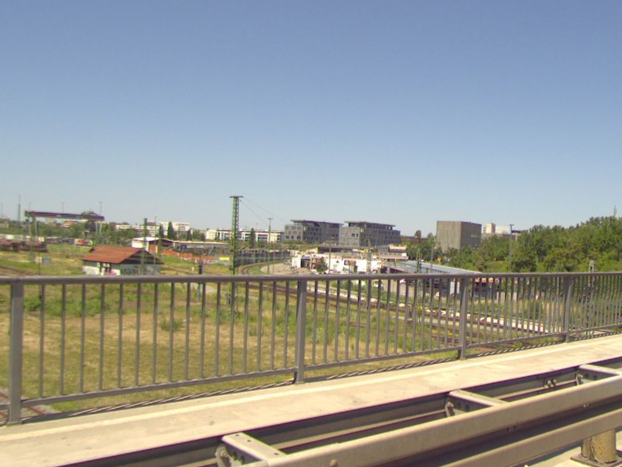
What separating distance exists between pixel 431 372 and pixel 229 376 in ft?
49.6

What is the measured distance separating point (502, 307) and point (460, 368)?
4168 cm

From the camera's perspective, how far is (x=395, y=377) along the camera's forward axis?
4275 centimetres

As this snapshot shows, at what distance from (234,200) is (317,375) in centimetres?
3315

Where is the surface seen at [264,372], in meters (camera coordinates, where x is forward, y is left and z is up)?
(44.13, 3.28, -9.66)

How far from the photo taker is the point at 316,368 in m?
46.0

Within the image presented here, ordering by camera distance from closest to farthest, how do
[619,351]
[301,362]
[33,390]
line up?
1. [619,351]
2. [33,390]
3. [301,362]

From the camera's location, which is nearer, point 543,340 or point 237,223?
point 543,340

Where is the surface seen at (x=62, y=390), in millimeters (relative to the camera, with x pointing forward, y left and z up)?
(38254, 15010, -9208)

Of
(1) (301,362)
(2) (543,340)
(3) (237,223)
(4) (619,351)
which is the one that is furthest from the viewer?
(3) (237,223)

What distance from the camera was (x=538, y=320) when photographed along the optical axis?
8.09 m

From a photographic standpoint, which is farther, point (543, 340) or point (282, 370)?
point (282, 370)

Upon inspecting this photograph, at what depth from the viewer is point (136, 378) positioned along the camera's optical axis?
1603 inches

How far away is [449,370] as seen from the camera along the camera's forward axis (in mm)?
46493

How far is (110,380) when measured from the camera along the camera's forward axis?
1595 inches

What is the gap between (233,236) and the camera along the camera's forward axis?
71.6 metres

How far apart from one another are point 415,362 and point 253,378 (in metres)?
14.1

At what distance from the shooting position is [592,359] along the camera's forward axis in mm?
7136

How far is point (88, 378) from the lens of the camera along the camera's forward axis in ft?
133

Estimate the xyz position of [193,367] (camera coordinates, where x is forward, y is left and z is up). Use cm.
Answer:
(4539, 851, -944)

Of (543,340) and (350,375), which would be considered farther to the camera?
(350,375)

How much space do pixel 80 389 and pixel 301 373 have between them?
1447cm

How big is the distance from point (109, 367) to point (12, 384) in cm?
670
